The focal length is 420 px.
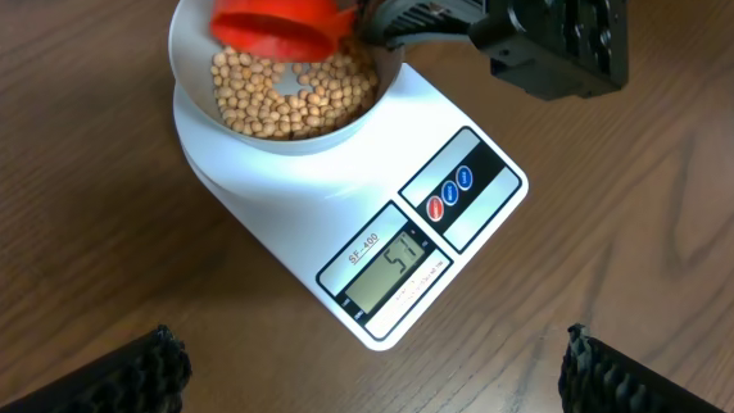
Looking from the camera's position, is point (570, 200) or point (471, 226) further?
point (570, 200)

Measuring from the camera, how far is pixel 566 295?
0.888ft

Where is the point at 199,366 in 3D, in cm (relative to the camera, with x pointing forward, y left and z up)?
(24.7, 9.9, -9.5)

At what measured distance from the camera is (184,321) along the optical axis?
0.834 ft

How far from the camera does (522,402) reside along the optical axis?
0.25m

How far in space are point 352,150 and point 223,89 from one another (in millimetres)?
81

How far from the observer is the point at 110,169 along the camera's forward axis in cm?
27.8

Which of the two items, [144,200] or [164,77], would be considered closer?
[144,200]

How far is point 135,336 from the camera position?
9.85 inches

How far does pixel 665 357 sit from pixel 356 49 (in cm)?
28.0

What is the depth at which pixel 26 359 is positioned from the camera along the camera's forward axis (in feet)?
0.80

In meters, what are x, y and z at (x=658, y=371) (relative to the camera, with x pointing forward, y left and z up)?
(0.261, -0.189, -0.107)

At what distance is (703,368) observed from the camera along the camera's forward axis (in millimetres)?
263

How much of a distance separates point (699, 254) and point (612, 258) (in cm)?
6.6

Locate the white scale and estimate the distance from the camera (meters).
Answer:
(401, 225), 0.258 meters

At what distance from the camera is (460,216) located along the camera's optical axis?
0.27 metres

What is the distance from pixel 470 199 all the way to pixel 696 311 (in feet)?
0.57

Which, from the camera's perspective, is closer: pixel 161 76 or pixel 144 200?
pixel 144 200
